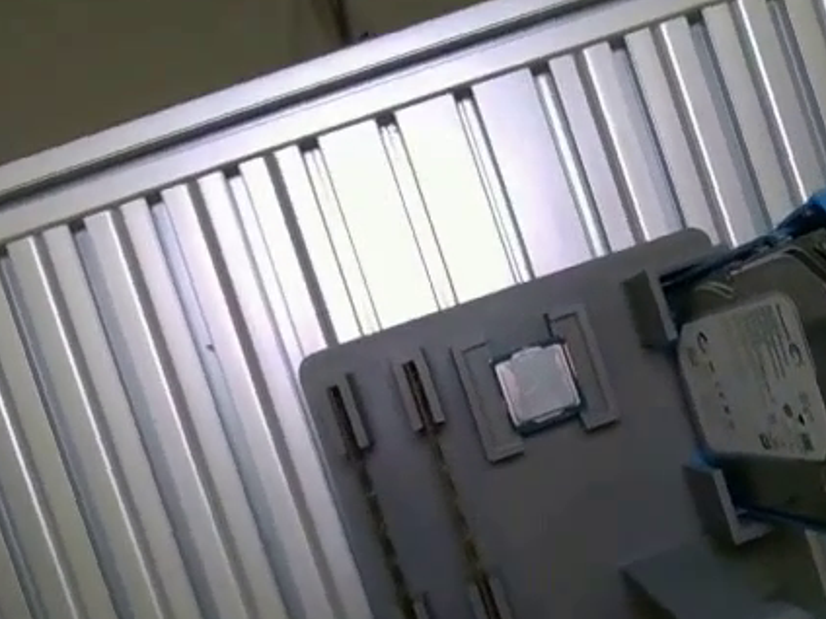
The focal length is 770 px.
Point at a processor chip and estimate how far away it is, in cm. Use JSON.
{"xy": [538, 384], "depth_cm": 35.1}
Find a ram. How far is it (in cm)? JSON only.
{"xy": [380, 522], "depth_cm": 36.2}
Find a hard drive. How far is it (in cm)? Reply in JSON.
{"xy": [791, 398], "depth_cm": 26.5}
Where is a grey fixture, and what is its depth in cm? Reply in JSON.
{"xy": [587, 526], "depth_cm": 36.4}
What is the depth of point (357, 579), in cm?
37.1
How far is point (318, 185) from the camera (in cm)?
36.8
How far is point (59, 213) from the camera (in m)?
0.365
